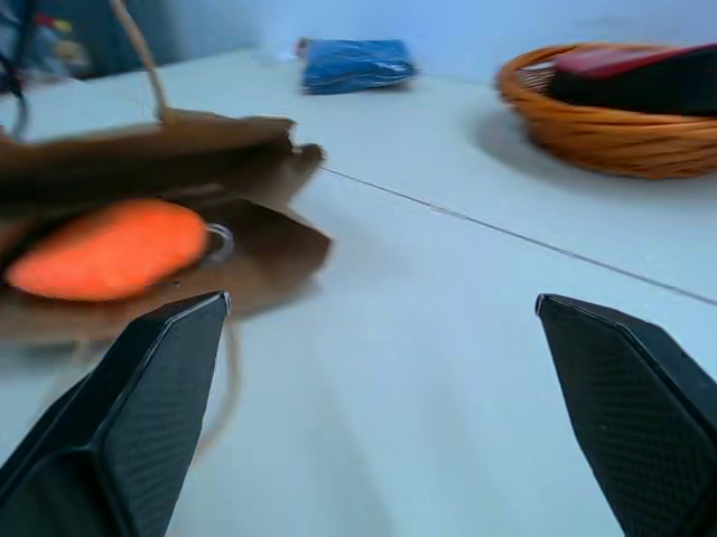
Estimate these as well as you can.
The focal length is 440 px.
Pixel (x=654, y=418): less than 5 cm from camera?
no
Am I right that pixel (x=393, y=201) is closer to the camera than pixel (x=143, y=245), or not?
no
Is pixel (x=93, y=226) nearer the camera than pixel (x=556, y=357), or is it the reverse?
pixel (x=556, y=357)
